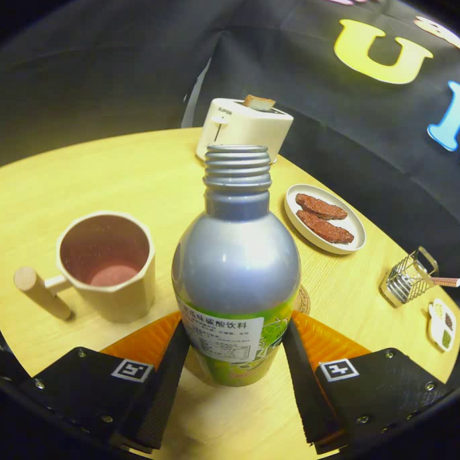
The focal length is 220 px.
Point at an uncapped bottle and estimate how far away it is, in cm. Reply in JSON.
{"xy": [237, 272], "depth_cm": 7.8}
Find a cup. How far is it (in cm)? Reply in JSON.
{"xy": [107, 265], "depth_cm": 22.2}
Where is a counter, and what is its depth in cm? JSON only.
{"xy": [137, 177], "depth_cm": 38.8}
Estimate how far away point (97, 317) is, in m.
0.191
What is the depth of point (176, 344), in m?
0.097
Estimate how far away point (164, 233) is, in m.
0.311
